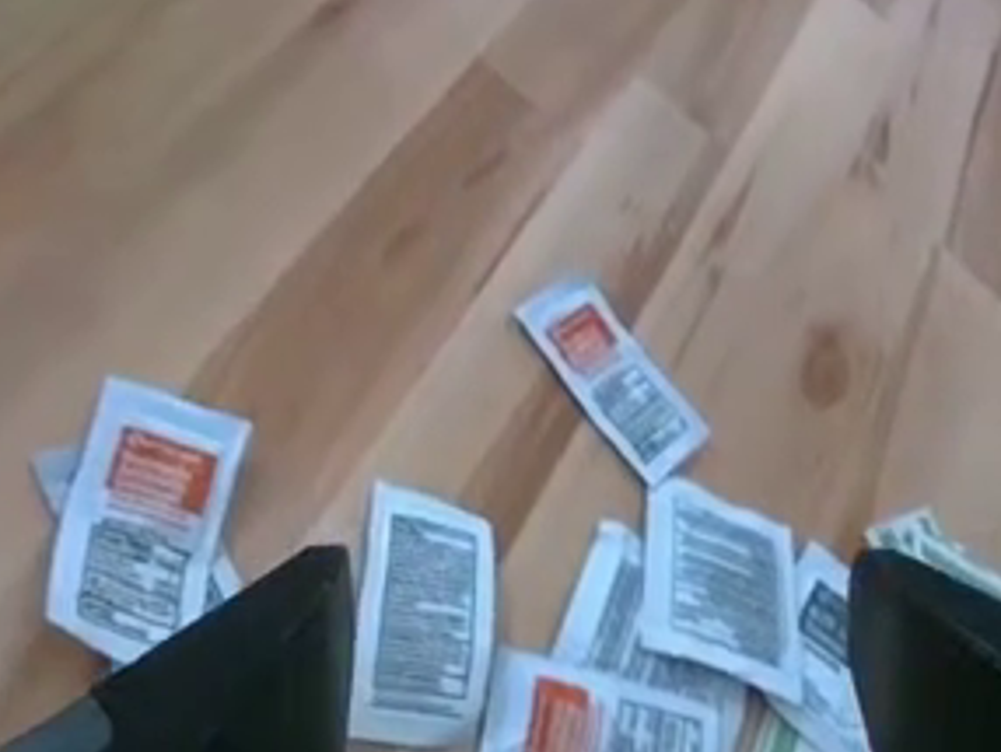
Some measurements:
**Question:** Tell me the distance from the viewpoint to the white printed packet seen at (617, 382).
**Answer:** roughly 0.329 m

